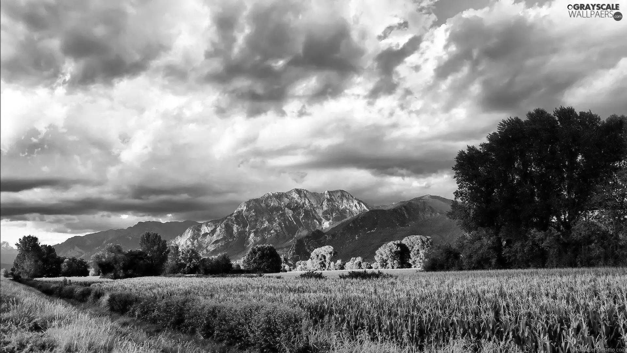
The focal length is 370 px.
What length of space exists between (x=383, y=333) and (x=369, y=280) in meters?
21.7

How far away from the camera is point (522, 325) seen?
9086 millimetres

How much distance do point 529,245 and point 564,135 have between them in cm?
1325

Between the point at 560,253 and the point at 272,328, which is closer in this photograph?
the point at 272,328

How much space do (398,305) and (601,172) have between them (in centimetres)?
4041

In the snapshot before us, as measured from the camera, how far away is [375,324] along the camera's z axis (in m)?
12.1

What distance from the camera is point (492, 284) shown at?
20.9m

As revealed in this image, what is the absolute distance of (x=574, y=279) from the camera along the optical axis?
2291 centimetres

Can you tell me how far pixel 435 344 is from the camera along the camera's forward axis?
10.4 m

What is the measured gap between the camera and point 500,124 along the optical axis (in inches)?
1902

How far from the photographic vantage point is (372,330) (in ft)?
39.4

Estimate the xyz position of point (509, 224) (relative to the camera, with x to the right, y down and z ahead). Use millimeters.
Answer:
(23703, 5813, 44969)

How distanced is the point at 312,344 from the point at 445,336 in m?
4.21

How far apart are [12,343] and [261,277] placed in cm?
3987

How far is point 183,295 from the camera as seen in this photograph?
82.4ft

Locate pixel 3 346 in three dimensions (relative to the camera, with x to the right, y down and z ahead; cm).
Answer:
(-927, 508, 1115)

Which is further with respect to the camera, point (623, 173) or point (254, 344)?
point (623, 173)

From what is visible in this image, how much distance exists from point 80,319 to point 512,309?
1707cm

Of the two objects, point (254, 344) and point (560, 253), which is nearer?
point (254, 344)

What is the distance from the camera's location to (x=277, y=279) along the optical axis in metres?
39.4

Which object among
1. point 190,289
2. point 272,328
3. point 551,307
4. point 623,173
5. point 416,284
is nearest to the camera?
point 551,307

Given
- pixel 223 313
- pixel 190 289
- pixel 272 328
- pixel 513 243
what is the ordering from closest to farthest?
pixel 272 328
pixel 223 313
pixel 190 289
pixel 513 243

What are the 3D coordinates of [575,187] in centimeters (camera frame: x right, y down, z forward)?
(2915, 122, 4141)
